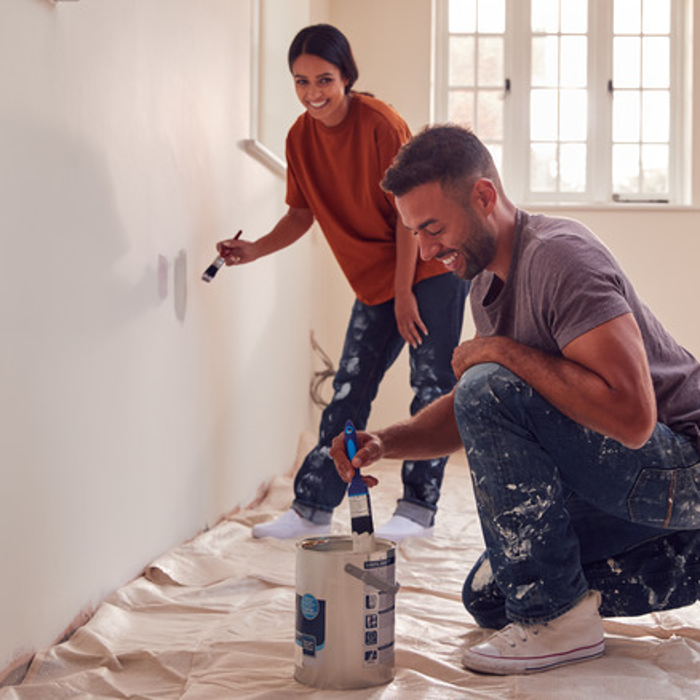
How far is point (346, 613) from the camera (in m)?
1.435
